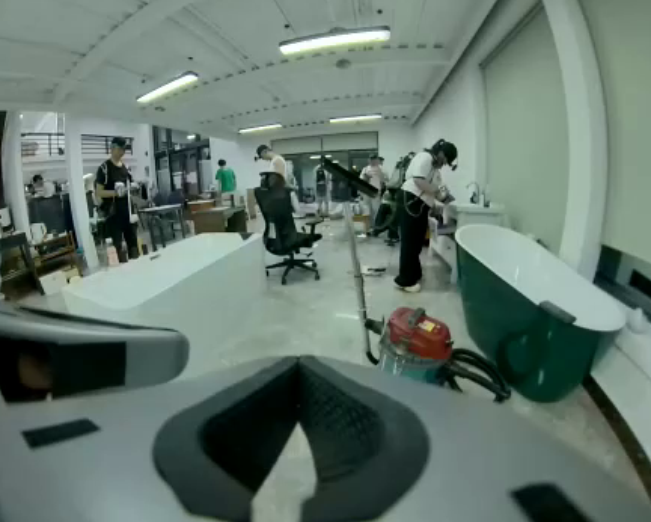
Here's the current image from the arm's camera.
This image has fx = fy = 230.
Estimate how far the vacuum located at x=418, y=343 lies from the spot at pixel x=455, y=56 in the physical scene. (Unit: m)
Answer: 3.537 m
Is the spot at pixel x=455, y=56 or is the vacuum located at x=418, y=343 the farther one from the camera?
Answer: the spot at pixel x=455, y=56
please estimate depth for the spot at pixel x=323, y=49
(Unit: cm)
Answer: 236.8 cm
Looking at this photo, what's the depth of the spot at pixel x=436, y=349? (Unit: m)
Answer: 0.861 m
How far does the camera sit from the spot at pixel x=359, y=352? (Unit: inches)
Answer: 55.0 in
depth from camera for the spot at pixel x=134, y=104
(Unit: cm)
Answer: 277.6 cm
